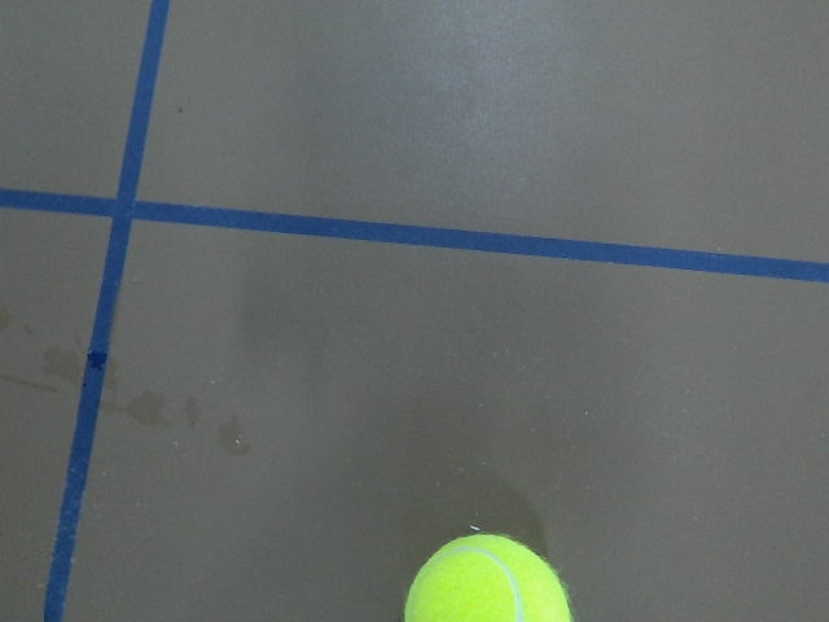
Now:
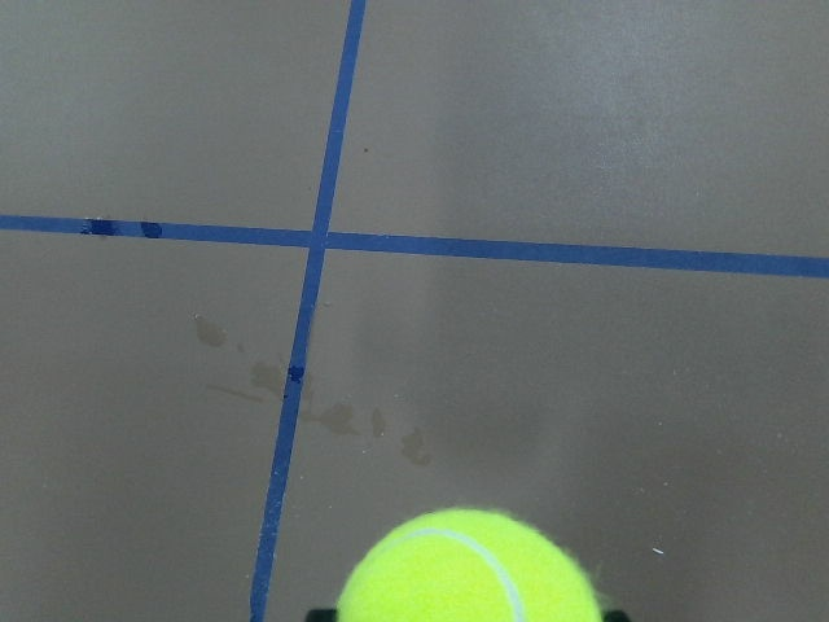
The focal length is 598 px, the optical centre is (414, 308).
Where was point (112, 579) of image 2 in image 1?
out of view
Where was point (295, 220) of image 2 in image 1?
[96, 186]
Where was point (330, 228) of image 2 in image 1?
[138, 196]
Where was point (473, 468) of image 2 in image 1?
[294, 456]
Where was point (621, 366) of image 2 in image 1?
[444, 349]
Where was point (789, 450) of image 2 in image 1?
[593, 427]
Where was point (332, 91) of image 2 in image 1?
[141, 38]
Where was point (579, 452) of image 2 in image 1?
[402, 436]
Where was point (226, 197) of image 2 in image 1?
[10, 154]
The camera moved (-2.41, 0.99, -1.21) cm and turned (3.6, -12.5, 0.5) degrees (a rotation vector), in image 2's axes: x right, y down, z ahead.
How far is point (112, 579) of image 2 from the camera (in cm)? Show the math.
In image 1: out of view, so can't triangulate
Depth ≈ 34.3 cm
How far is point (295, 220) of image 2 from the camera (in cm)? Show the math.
In image 1: (96, 186)
Lens distortion: small
Without the rotation = (96, 186) rotated by (-3.6, 12.5, -0.5) degrees = (250, 235)
Parallax in x = 250 - 295 = -45 px
Pixels from centre = 250 - 414 = -164 px
Depth = (focal length × move right - pixels from centre × move ahead) / parallax = (598 × (-2.41) - (-164) × (-1.21)) / (-45) = (-1441.18 - 198.44) / (-45) = -1639.62 / (-45) = 36.4 cm
